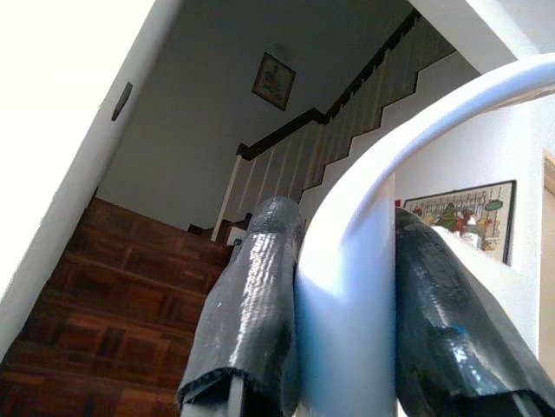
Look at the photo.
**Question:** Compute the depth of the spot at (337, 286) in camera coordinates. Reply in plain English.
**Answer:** From where the picture was taken, the spot at (337, 286) is about 6.3cm away.

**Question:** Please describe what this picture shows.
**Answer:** Two dark, shiny gripper fingers hold a smooth, curved white object inside a home, with a staircase and a reddish-brown wooden floor behind.

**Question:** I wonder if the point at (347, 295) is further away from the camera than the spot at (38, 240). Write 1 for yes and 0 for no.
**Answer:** 0

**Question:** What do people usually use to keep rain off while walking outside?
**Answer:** An umbrella

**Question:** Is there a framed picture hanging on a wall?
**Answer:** Yes, there is

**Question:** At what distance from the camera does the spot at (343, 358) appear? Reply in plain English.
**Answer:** Relative to the camera, the spot at (343, 358) sits at a depth of 6.2cm.

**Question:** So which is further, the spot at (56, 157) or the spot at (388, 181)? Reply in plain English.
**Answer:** From the camera's viewpoint, the farther of the spot at (56, 157) and the spot at (388, 181) is the spot at (56, 157).

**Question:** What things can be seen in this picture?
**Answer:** Gripper fingers, curved white object, staircase, railing, framed pictures, wooden floor

